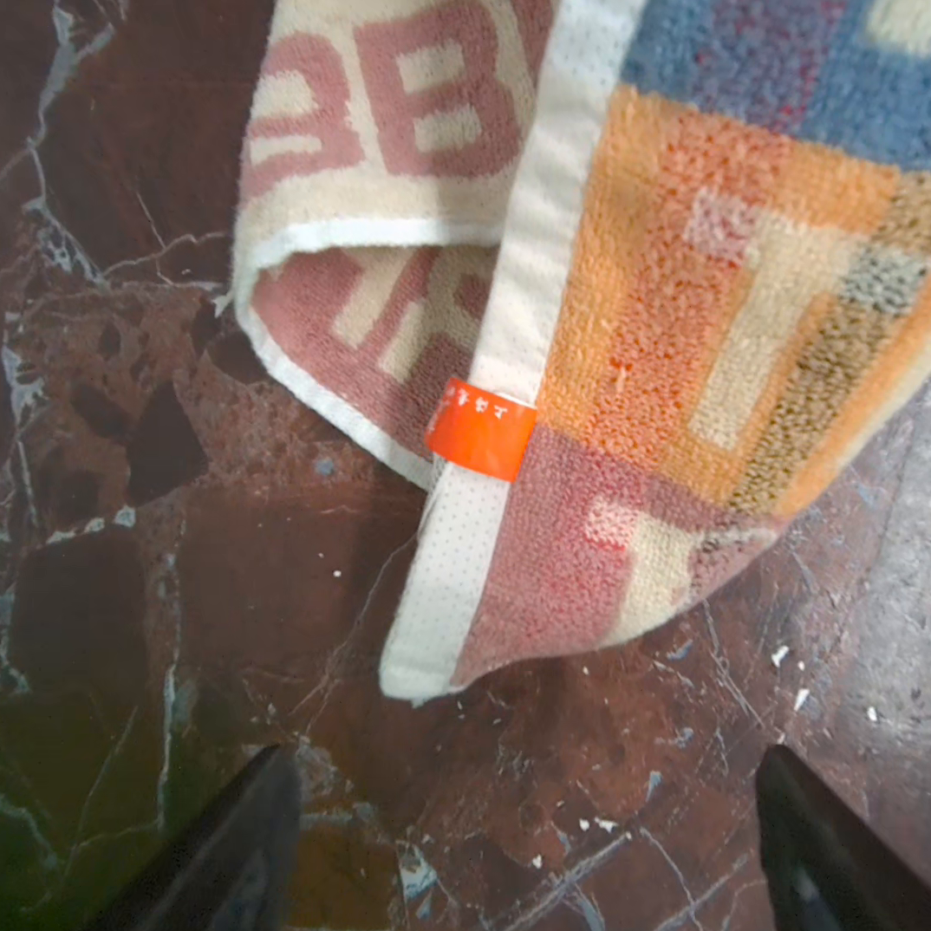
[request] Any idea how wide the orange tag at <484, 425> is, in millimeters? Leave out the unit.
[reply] 20
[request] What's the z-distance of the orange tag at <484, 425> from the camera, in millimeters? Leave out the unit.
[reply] 116
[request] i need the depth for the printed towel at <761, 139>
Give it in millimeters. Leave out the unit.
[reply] 82
